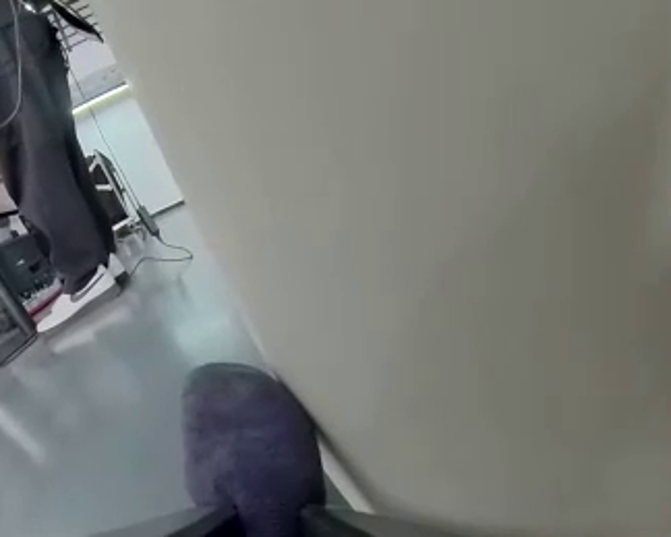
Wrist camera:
Camera distance of the spot at pixel [104, 96]?
A: 767.3 cm
B: 1480.4 cm
C: 397.7 cm
D: 206.1 cm
C
What's the camera depth reading for the spot at pixel [7, 430]?
A: 18.4 cm
B: 6.5 cm
C: 10.9 cm
D: 31.0 cm
D
Tell which is farther away: the spot at pixel [67, 150] or the spot at pixel [199, 309].
A: the spot at pixel [67, 150]
B: the spot at pixel [199, 309]
A
what depth is the spot at pixel [129, 125] at
A: 216.6 cm
B: 434.6 cm
C: 108.0 cm
D: 53.8 cm
B
Looking at this photo, is the spot at pixel [19, 318] farther from the camera than the spot at pixel [110, 486]?
A: Yes
B: No
A
How far apart, point to point, are the spot at pixel [199, 309] and the spot at pixel [7, 430]?
A: 29.9 cm
B: 44.3 cm
B
Tell me how far it is between the spot at pixel [67, 150] and the spot at pixel [129, 125].
A: 848.9 cm
B: 477.5 cm
C: 268.6 cm
B
